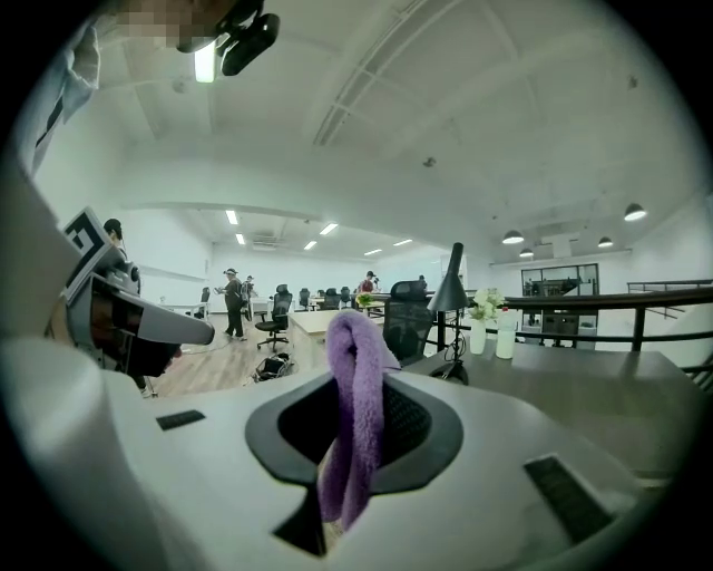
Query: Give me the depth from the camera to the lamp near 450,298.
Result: ~0.51 meters
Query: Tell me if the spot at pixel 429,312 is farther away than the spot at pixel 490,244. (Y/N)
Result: N
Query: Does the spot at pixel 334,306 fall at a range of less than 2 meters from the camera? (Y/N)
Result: N
